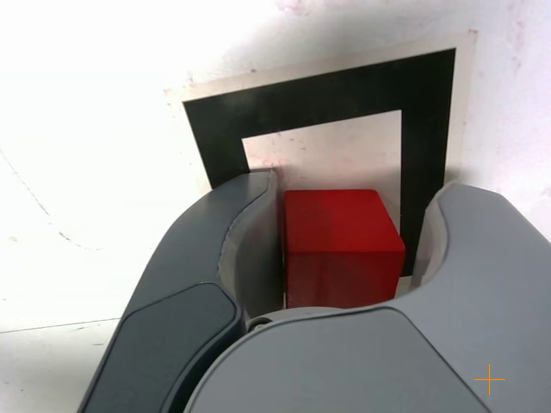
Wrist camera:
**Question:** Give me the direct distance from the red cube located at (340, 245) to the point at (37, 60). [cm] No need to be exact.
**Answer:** 12 cm

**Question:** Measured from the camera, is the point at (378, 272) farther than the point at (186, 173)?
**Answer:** nope

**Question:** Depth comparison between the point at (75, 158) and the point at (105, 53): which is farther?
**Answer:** the point at (75, 158)

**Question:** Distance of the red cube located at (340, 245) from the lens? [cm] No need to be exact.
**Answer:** 11 cm

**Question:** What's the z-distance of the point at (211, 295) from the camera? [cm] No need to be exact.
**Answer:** 7 cm

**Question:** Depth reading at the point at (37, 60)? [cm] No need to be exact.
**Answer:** 12 cm

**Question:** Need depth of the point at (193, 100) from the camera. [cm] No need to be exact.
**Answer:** 12 cm

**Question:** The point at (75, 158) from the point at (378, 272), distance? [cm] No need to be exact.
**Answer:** 13 cm

